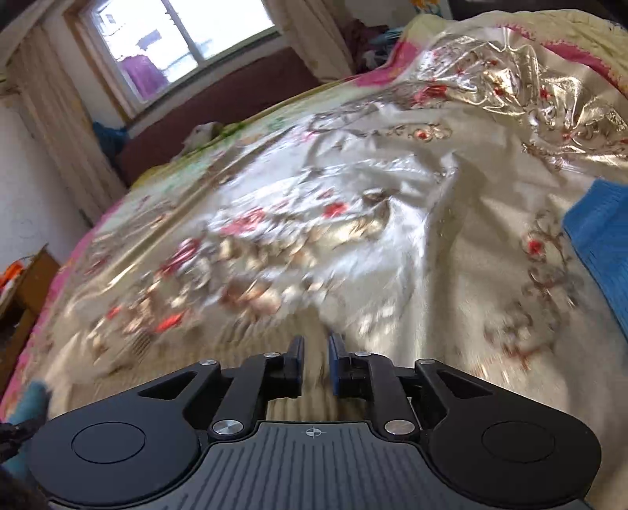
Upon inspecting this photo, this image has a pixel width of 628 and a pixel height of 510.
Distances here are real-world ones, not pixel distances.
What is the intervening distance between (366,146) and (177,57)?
8.502ft

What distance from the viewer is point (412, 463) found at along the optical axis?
0.04 meters

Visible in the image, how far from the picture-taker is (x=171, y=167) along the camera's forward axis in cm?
111.8

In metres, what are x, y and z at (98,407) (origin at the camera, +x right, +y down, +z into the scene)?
(-0.055, 0.034, 0.053)

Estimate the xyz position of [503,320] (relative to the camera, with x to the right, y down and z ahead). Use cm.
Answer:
(13.0, 3.4, 17.0)

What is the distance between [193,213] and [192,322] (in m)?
0.35

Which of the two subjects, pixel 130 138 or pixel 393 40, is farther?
pixel 130 138

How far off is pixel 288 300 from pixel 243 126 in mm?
958

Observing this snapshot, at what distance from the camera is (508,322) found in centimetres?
16.7

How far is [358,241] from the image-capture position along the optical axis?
11.47 inches

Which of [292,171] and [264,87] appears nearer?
[292,171]

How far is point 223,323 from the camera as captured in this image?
27.6 cm

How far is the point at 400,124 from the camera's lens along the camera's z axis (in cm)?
44.9

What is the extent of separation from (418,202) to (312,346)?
180 millimetres

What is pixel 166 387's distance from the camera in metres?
0.07

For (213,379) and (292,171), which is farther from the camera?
(292,171)

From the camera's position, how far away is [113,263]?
0.54 m

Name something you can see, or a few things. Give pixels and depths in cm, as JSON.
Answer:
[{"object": "maroon panel", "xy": [219, 106], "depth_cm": 169.3}, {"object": "bedspread", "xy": [431, 255], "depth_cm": 22.7}]
